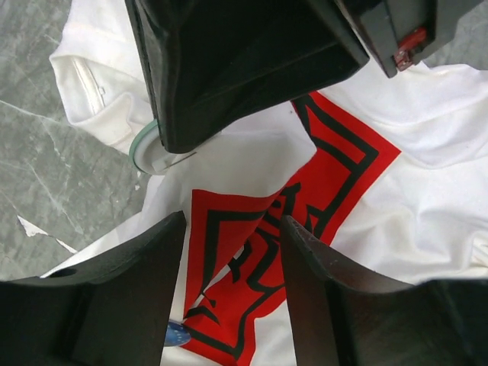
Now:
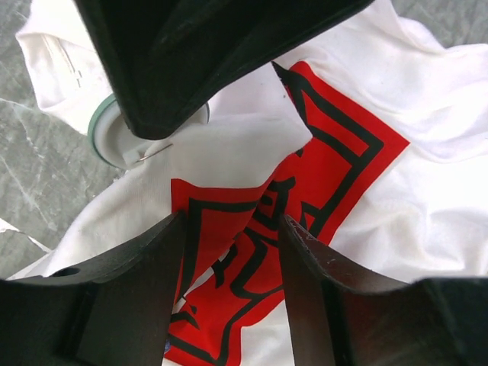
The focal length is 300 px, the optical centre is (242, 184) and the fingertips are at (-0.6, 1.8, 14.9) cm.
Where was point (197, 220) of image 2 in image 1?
[215, 222]
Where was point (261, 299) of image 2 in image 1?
[273, 292]
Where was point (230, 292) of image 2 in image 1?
[246, 286]
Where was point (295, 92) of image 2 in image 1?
[300, 108]
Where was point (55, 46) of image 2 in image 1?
[81, 66]
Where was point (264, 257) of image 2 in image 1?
[276, 254]
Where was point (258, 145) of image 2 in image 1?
[269, 158]
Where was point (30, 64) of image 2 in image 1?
[59, 82]
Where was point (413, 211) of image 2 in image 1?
[405, 211]
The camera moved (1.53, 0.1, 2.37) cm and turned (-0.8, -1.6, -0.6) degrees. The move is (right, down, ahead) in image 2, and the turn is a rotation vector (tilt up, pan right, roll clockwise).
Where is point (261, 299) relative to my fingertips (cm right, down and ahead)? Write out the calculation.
In image 1: (273, 292)
Lens distortion: small
Corrected for the turn = (273, 292) rotated by (0.8, 1.6, 0.6) degrees = (280, 288)
Disparity in x = 280 − 261 = 19 px
Pixels from centre = 280 − 242 = 38 px
Depth = (focal length × move right − pixels from centre × move ahead) ÷ disparity = (300 × 1.53 − 38 × 2.37) ÷ 19 = (459 − 90.06) ÷ 19 = 368.94 ÷ 19 = 19.4 cm
Right of the camera = (x − centre x) × depth ÷ focal length = (261 − 242) × 19.4 ÷ 300 = 1.2 cm
Down from the camera = (y − centre y) × depth ÷ focal length = (299 − 184) × 19.4 ÷ 300 = 7.4 cm
From the fingertips = (right, down, depth) − fingertips = (1.2, 7.4, 19.4) − (-0.6, 1.8, 14.9) = (1.8, 5.6, 4.5) cm
Between the fingers? no
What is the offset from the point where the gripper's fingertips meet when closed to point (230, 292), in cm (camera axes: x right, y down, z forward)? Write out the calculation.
In image 1: (246, 286)
Lens distortion: small
Corrected for the turn = (246, 286) rotated by (0.8, 1.6, 0.6) degrees = (253, 281)
Disparity in x = 253 − 230 = 23 px
Pixels from centre = 253 − 242 = 11 px
Depth = (focal length × move right − pixels from centre × move ahead) ÷ disparity = (300 × 1.53 − 11 × 2.37) ÷ 23 = (459 − 26.07) ÷ 23 = 432.93 ÷ 23 = 18.8 cm
Right of the camera = (x − centre x) × depth ÷ focal length = (230 − 242) × 18.8 ÷ 300 = -0.8 cm
Down from the camera = (y − centre y) × depth ÷ focal length = (292 − 184) × 18.8 ÷ 300 = 6.8 cm
From the fingertips = (right, down, depth) − fingertips = (-0.8, 6.8, 18.8) − (-0.6, 1.8, 14.9) = (-0.2, 5.0, 3.9) cm
Between the fingers? no
